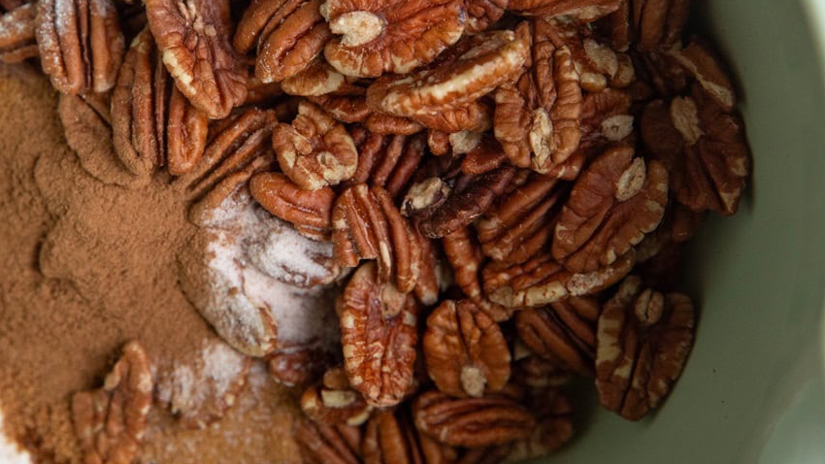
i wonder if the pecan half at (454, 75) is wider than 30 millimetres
Nope.

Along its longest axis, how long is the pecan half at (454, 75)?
32 millimetres.

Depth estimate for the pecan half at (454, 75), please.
246 millimetres.

